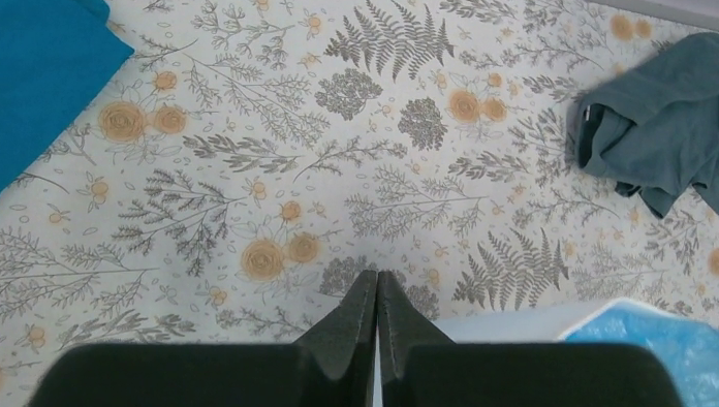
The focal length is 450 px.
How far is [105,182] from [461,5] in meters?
0.437

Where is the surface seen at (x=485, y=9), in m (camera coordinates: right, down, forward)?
(0.157, -0.241, 0.551)

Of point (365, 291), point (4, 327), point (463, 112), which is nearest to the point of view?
point (365, 291)

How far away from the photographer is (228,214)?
0.432 m

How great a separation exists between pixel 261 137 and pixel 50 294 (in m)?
0.228

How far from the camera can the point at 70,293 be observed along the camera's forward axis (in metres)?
0.389

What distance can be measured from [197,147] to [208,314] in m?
0.158

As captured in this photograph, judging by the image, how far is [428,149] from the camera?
0.497m

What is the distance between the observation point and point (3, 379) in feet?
1.204

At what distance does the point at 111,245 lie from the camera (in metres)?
0.403

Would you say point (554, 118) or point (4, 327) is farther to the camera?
point (554, 118)

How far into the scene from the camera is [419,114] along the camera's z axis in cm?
50.2

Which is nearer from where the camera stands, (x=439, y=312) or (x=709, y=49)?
(x=439, y=312)

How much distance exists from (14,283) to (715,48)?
85.3 cm

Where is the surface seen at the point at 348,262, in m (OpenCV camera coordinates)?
(-0.010, 0.061, 0.452)

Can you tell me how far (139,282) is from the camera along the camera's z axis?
0.403 meters

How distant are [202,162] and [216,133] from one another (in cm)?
3.2

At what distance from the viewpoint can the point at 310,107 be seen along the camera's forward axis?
471 mm

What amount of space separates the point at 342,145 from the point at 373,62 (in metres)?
0.104

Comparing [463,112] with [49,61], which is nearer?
[49,61]

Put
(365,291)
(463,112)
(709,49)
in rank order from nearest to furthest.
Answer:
(365,291) < (463,112) < (709,49)

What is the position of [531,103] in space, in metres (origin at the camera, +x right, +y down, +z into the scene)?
(0.214, -0.124, 0.544)

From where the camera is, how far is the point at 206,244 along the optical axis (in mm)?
422
